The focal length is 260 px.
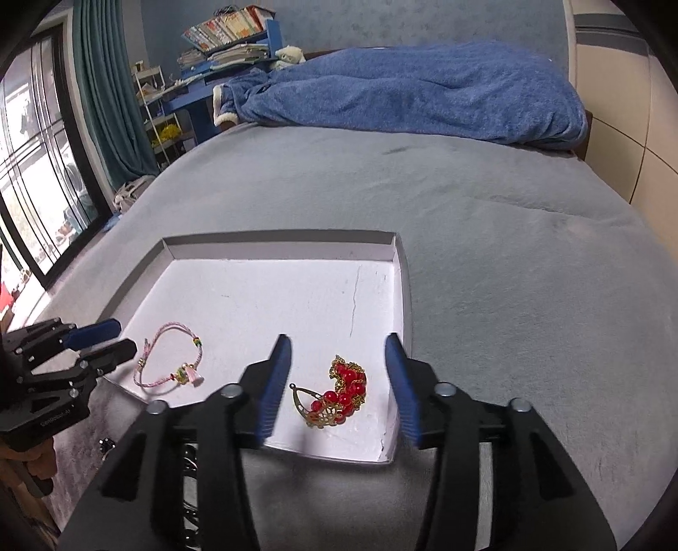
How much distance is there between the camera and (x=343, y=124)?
0.771 metres

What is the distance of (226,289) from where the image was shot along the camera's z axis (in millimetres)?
252

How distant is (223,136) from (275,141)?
22.0 cm

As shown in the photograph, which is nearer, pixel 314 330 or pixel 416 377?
pixel 416 377

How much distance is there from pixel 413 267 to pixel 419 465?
18.0 centimetres

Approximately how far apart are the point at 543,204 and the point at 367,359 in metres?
0.403

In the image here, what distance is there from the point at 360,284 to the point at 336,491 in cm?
17.1

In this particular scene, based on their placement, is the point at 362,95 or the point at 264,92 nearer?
the point at 362,95

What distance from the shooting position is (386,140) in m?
0.587

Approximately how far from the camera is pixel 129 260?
32.8 centimetres

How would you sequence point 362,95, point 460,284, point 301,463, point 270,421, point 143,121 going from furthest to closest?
point 143,121, point 362,95, point 460,284, point 301,463, point 270,421

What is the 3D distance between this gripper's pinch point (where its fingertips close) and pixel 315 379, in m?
0.061

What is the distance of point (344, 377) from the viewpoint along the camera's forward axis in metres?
0.168

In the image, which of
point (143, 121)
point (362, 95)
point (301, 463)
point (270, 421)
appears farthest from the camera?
point (143, 121)

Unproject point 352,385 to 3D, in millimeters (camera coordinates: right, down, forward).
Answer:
(11, 71, 164)

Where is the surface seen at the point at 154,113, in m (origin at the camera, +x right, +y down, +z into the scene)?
(-1.453, -1.320, 1.396)

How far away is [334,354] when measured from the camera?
7.42 inches

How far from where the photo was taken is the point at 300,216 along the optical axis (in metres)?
0.345

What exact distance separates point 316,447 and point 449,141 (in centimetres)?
72.0

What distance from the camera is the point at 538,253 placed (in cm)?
24.3

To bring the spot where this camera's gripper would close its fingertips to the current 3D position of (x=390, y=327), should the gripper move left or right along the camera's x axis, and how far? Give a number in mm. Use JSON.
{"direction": "right", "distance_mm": 42}

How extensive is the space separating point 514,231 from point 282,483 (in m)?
0.362

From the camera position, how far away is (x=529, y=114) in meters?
0.490

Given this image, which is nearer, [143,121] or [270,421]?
[270,421]

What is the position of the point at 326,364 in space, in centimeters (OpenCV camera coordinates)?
(-0.7, 6.3, 18.4)

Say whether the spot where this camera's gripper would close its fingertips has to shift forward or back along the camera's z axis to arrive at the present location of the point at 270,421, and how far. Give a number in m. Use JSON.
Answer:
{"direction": "back", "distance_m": 0.058}

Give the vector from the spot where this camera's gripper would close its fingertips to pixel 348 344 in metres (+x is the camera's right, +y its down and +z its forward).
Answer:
(0.009, 0.014, 0.064)
